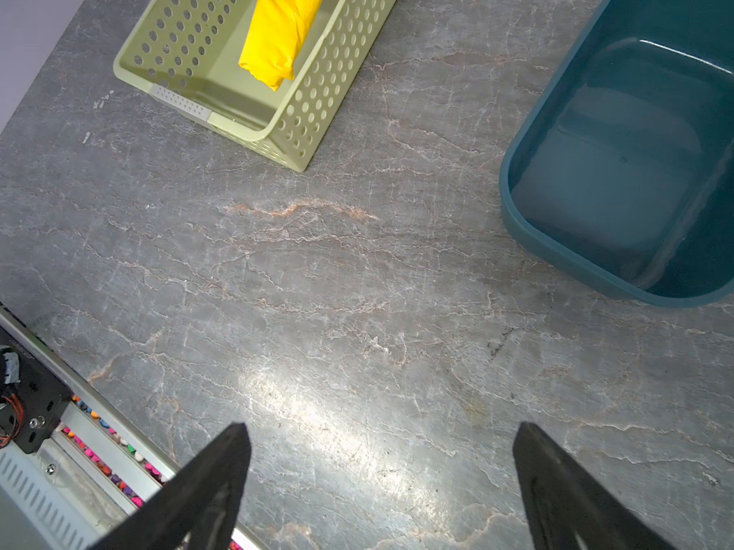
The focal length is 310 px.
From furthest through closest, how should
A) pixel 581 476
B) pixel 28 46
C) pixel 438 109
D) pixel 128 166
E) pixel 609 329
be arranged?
pixel 28 46, pixel 128 166, pixel 438 109, pixel 609 329, pixel 581 476

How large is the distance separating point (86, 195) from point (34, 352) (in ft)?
0.62

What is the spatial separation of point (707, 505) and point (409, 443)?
0.22 metres

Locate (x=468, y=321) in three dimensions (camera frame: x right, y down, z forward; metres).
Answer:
(0.093, 0.039, 0.278)

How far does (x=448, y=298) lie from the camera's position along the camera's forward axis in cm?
28.6

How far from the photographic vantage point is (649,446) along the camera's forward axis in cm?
23.2

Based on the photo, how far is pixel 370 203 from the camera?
0.32m

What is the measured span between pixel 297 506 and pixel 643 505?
27.9 cm

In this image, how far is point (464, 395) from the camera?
0.884ft

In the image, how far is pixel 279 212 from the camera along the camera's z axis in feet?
1.13

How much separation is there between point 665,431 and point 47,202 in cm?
72.1

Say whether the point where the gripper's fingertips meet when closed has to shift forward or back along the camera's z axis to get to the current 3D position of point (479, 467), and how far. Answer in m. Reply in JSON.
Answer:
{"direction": "forward", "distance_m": 0.162}

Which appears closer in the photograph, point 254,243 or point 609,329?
point 609,329

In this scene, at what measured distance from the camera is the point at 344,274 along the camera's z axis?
0.31 meters

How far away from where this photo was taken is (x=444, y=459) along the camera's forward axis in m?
0.27

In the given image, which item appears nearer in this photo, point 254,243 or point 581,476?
point 581,476

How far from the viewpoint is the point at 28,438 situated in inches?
14.26

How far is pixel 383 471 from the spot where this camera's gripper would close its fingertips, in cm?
21.3

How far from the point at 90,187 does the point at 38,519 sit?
1.171ft

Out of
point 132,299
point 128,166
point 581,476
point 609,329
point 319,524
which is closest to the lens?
point 581,476

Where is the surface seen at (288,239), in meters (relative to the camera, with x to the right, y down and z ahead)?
(-0.084, -0.037, 0.336)

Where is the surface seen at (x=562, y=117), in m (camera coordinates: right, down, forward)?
(0.184, -0.140, 0.279)

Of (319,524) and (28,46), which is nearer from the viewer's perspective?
(319,524)

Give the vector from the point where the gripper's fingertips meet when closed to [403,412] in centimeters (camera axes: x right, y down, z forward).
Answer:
(3.0, 6.8, 18.3)

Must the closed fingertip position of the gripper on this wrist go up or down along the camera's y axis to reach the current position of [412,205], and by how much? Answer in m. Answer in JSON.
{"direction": "up", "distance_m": 0.114}

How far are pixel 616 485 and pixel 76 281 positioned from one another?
1.939 feet

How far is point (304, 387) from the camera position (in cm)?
30.5
